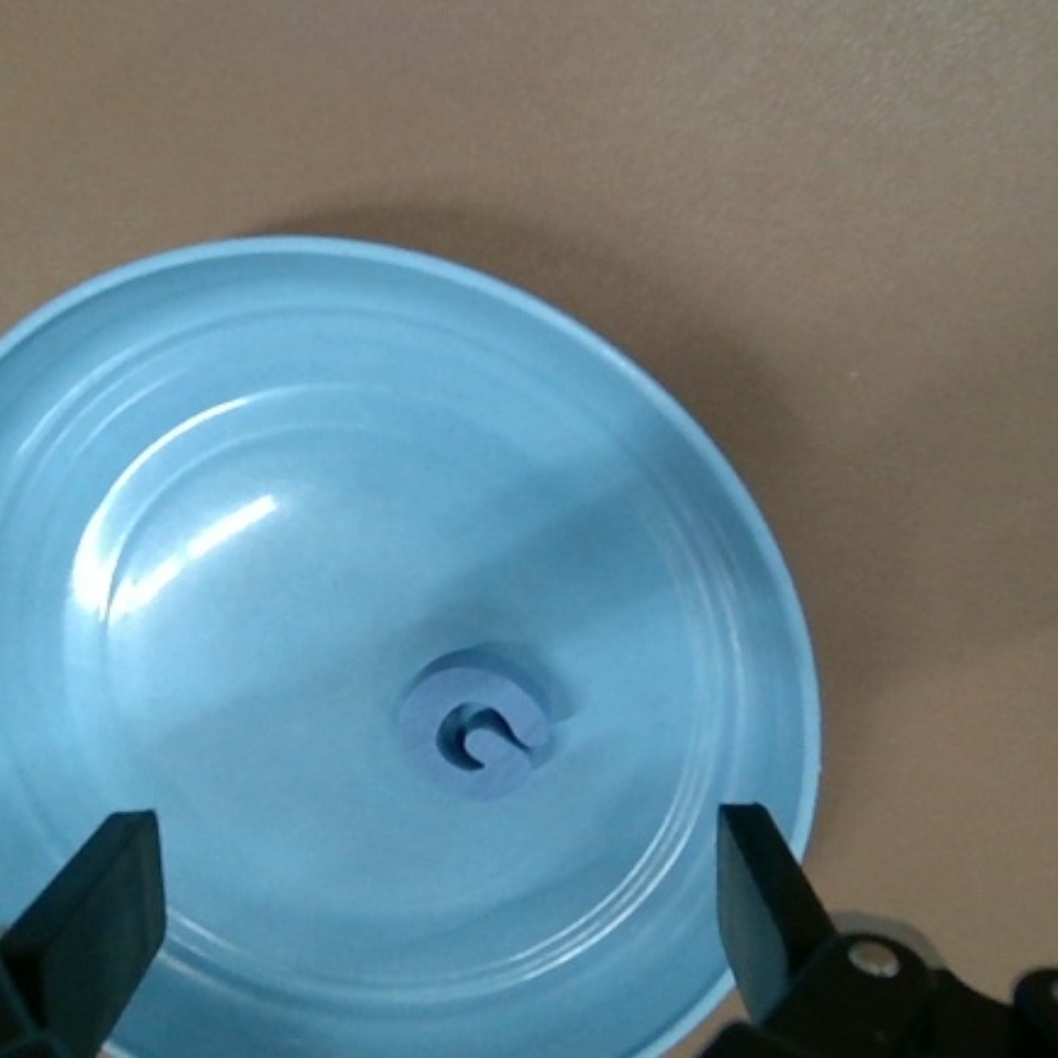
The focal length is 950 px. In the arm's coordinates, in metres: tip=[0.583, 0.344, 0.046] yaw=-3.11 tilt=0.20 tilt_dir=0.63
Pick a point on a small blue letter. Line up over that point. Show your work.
Small blue letter: pixel (488, 730)
Where the gripper would land: (479, 721)
Error right in the image: about 0.003 m
Error up in the image: about -0.001 m
Image right, in the arm's axes = (cos(yaw), sin(yaw)) = (cos(-3.11), sin(-3.11)) = (-1.000, -0.032)
Image up, in the arm's axes = (-sin(yaw), cos(yaw)) = (0.032, -1.000)
Move = error right * image right + error up * image up = 0.003 * (-1.000, -0.032) + (-0.001) * (0.032, -1.000) = (-0.003, 0.001) m
New position = tip + move = (0.583, 0.344) + (-0.003, 0.001) = (0.580, 0.345) m
Distance to move = sqrt((-0.003)^2 + 0.001^2) = 0.003 m
Lined up before the move (within 0.02 m)? 0.003 < 0.02, so yes
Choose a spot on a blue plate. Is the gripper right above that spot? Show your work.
Blue plate: pixel (210, 500)
Where the gripper would land: (479, 721)
Error right in the image: about -0.059 m
Error up in the image: about 0.045 m
Image right, in the arm's axes = (cos(yaw), sin(yaw)) = (cos(-3.11), sin(-3.11)) = (-1.000, -0.032)
Image up, in the arm's axes = (-sin(yaw), cos(yaw)) = (0.032, -1.000)
Move = error right * image right + error up * image up = -0.059 * (-1.000, -0.032) + 0.045 * (0.032, -1.000) = (0.060, -0.043) m
New position = tip + move = (0.583, 0.344) + (0.060, -0.043) = (0.643, 0.301) m
Distance to move = sqrt(0.060^2 + (-0.043)^2) = 0.074 m
Lined up (within 0.02 m)? 0.074 >= 0.02, so no
